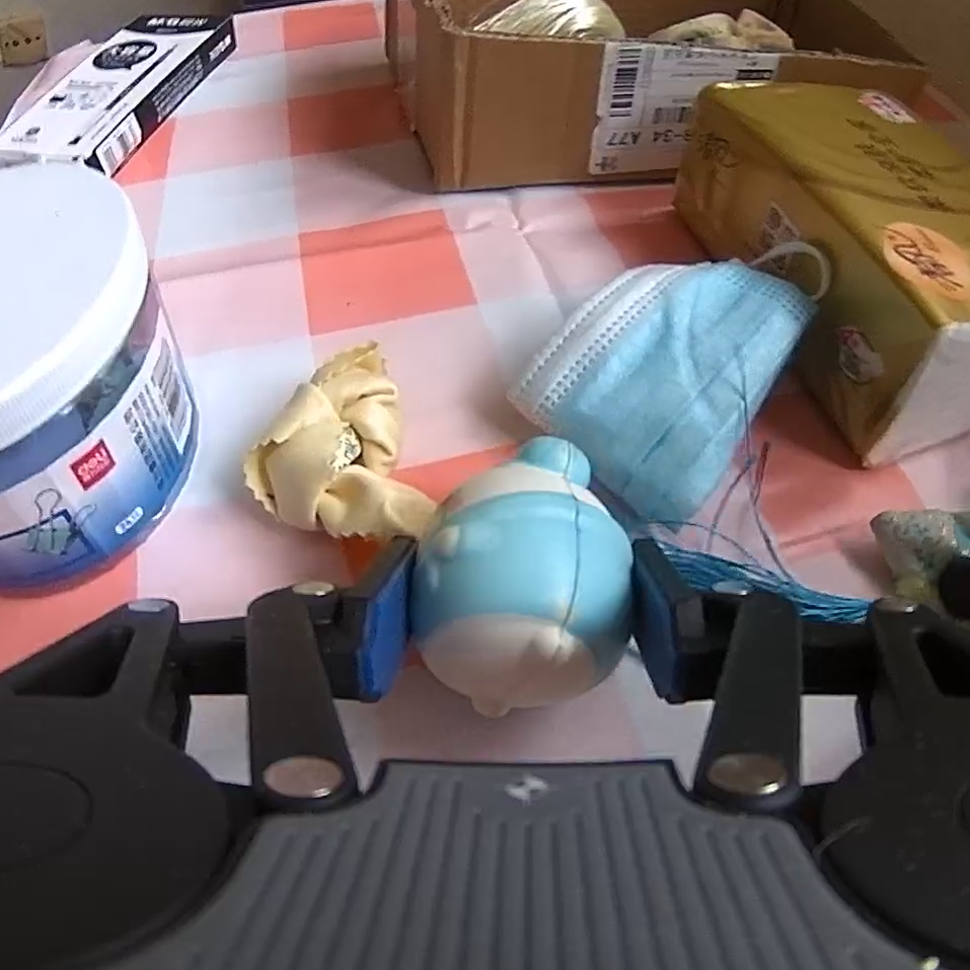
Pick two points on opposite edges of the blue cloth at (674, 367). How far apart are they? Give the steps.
Actual span ≈ 4.3 cm
Opposite edges: (621, 325), (748, 427)
Span in pixels = √((748 − 621)² + (427 − 325)²) = 163 px
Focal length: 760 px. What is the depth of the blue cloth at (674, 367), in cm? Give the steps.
Depth = focal length × actual span / span in pixels = 760 × 4.3 / 163 = 20.0 cm
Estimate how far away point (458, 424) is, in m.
0.213
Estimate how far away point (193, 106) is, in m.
0.332
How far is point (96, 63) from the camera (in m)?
0.322
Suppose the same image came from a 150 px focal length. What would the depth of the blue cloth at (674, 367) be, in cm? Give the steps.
Depth = focal length × actual span / span in pixels = 150 × 4.3 / 163 = 4.0 cm
